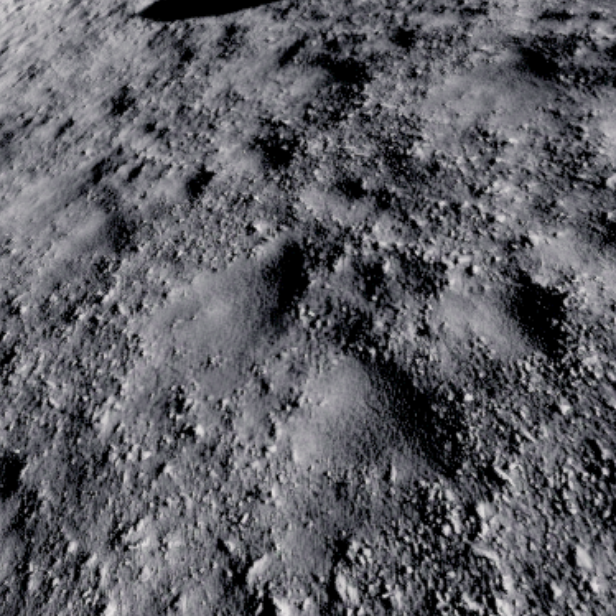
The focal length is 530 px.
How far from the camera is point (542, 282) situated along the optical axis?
163 inches

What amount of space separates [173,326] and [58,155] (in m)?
5.10

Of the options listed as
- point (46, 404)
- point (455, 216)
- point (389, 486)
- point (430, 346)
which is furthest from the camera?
point (455, 216)

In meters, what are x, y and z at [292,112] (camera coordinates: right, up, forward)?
(-0.25, 2.70, 7.21)

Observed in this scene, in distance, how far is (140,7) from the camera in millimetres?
13004

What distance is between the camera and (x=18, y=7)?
1499 cm

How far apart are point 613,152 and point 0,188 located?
7.82m

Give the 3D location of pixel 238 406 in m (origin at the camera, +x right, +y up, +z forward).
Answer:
(-0.54, -0.72, 3.88)

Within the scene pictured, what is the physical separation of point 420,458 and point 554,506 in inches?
27.3

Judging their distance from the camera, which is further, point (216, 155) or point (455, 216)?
point (216, 155)

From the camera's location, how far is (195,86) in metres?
8.76

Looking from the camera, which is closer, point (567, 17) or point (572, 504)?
point (572, 504)

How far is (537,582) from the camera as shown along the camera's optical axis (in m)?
2.80

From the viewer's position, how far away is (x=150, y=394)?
413 centimetres

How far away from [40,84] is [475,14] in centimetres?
858

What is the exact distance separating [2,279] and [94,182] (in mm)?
2000

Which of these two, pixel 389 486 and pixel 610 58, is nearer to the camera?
pixel 389 486

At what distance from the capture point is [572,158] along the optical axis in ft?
16.6

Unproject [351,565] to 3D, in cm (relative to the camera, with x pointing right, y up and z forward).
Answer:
(21, -140, 300)

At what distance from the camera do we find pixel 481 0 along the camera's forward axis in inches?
329

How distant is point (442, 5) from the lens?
8645 millimetres

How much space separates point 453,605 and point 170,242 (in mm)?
4157

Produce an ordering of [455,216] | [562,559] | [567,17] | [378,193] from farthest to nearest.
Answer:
[567,17] > [378,193] > [455,216] > [562,559]
